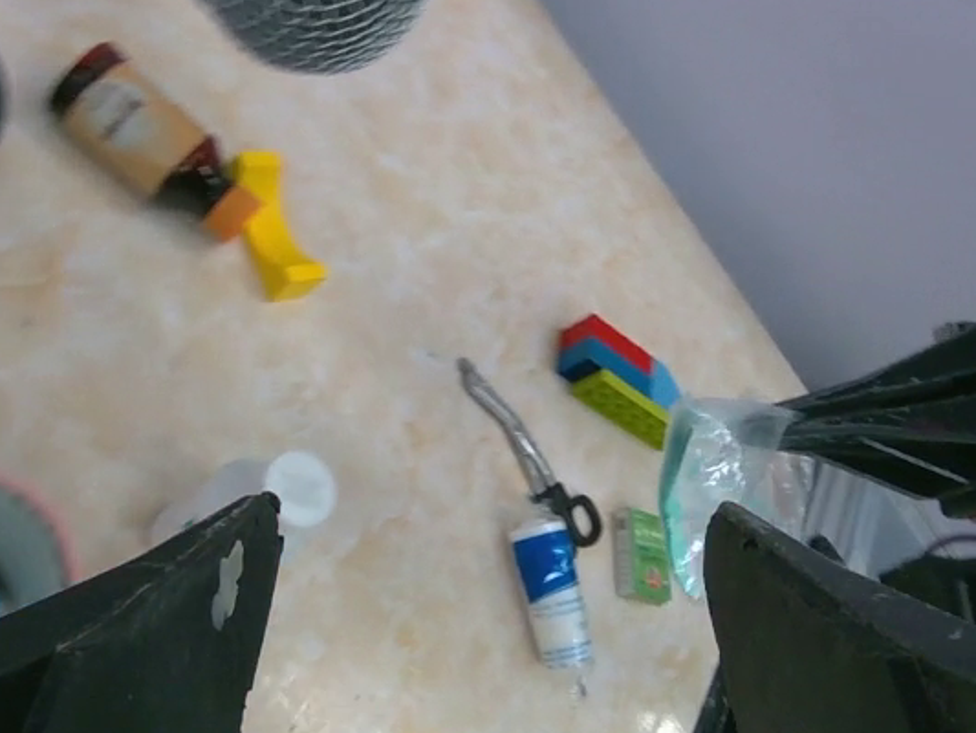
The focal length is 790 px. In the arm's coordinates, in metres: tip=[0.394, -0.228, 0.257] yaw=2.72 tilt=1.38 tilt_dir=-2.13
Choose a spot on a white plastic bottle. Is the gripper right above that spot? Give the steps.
White plastic bottle: pixel (295, 475)
Spot straight below the gripper: (135, 679)
Gap right in the image ≈ 0.019 m
Gap up in the image ≈ 0.061 m
Image right, in the arm's axes = (cos(yaw), sin(yaw)) = (cos(2.72), sin(2.72)) = (-0.912, 0.409)
Image up, in the arm's axes = (-sin(yaw), cos(yaw)) = (-0.409, -0.912)
Move = gap right · image right + gap up · image up = 0.019 · (-0.912, 0.409) + 0.061 · (-0.409, -0.912) = (-0.042, -0.048) m
Goal = tip + move = (0.394, -0.228) + (-0.042, -0.048) = (0.352, -0.276) m
Length of the move = √((-0.042)² + (-0.048)²) = 0.064 m
Lined up (within 0.02 m)? 0.064 ≥ 0.02, so no
